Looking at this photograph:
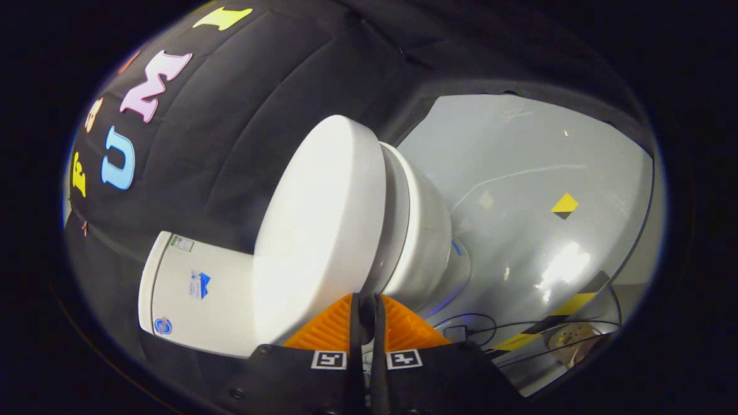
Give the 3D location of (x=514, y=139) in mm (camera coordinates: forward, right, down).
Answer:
(406, 371, -203)

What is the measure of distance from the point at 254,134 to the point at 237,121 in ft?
0.291

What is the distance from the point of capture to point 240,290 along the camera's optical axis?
374 mm

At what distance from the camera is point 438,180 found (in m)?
0.558

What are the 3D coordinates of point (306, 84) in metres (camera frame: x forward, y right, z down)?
(0.598, -0.225, -0.514)

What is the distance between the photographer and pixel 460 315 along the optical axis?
0.303 meters

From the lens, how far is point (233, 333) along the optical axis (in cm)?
27.1

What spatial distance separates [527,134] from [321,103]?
2.259ft

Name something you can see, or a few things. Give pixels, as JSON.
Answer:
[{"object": "bowl", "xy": [425, 242]}]

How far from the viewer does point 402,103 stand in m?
0.815

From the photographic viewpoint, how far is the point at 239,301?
0.348 metres

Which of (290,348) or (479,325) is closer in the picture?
(290,348)

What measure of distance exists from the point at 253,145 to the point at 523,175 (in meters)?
0.826

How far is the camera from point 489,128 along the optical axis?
0.481 metres

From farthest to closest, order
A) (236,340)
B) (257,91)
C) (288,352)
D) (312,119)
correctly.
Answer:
(312,119) → (257,91) → (236,340) → (288,352)

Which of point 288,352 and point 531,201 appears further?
point 531,201

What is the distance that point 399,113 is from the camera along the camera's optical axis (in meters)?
0.838

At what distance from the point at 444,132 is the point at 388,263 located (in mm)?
621
